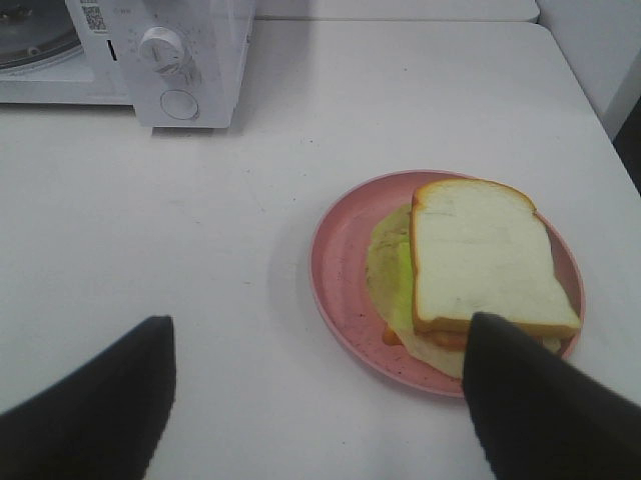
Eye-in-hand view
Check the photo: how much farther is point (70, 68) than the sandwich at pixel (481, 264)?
The difference in camera distance, point (70, 68) minus the sandwich at pixel (481, 264), is 14.9 centimeters.
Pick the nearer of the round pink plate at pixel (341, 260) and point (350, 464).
In the depth comparison of the round pink plate at pixel (341, 260) and point (350, 464), the closer one is point (350, 464).
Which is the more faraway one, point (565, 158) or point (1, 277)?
In terms of distance to the camera, between point (565, 158) and point (1, 277) the larger belongs to point (565, 158).
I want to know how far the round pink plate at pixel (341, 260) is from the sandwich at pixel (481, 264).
The distance separating the round pink plate at pixel (341, 260) and the sandwich at pixel (481, 264) is roughly 11.5 centimeters.
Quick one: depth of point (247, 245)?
From the viewpoint of this photo, point (247, 245) is 44.2 centimeters away.
